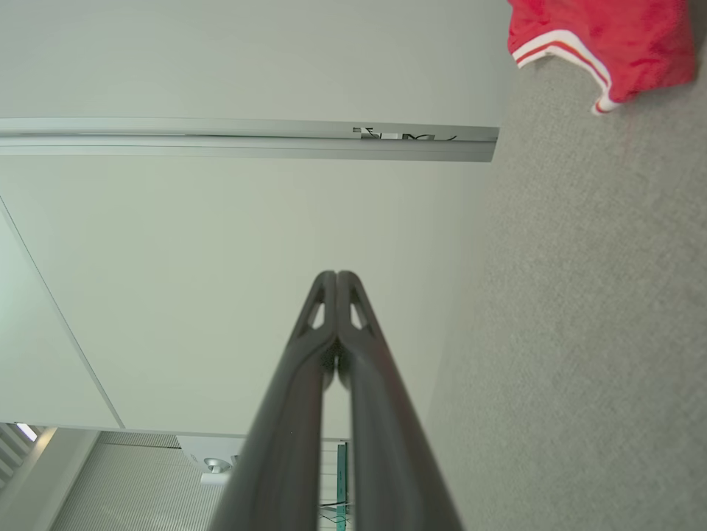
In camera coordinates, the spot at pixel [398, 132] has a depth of 25.7 inches.
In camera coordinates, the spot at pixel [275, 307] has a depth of 35.4 inches.
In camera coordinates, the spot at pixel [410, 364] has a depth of 40.0 inches.
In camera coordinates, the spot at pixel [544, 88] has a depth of 10.7 inches.
